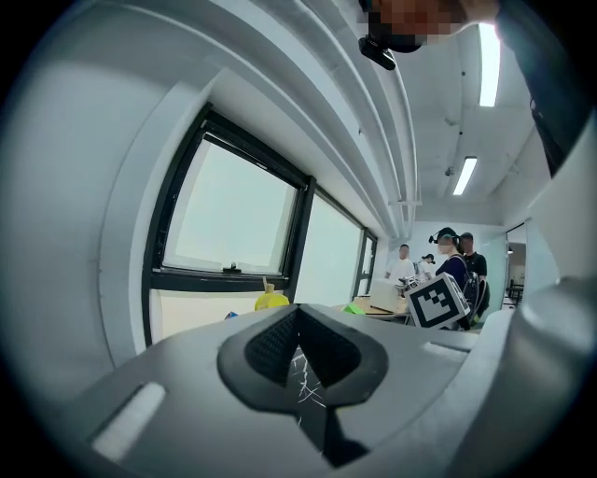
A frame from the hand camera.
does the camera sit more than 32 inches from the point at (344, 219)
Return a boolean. True
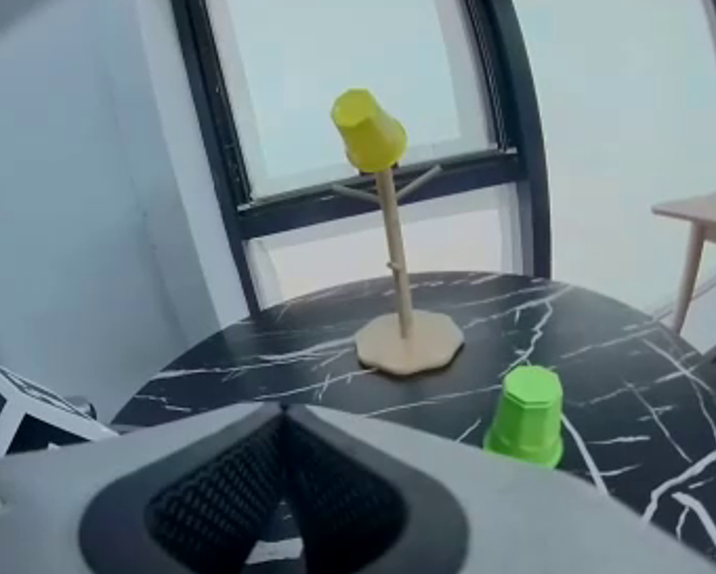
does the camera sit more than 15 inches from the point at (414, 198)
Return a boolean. True
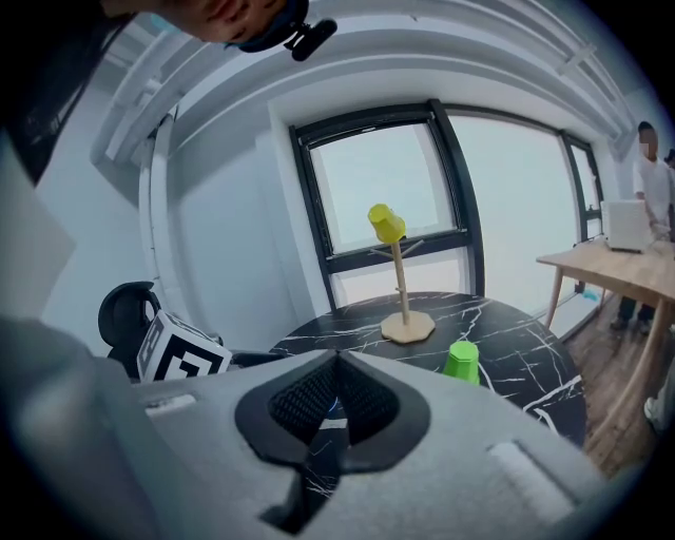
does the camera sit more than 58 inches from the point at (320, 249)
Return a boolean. False
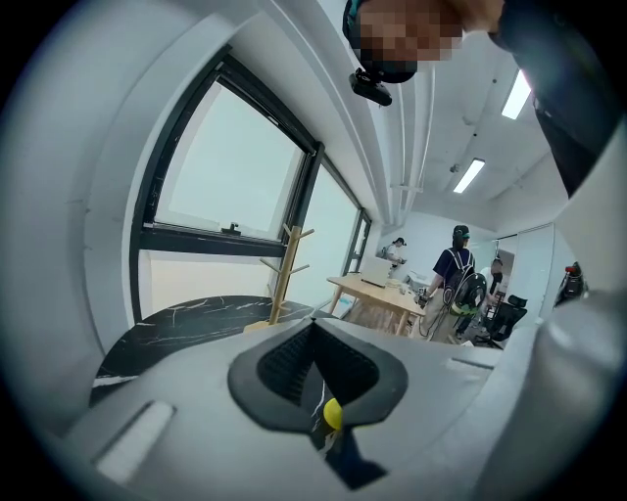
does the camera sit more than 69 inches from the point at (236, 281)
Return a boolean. False
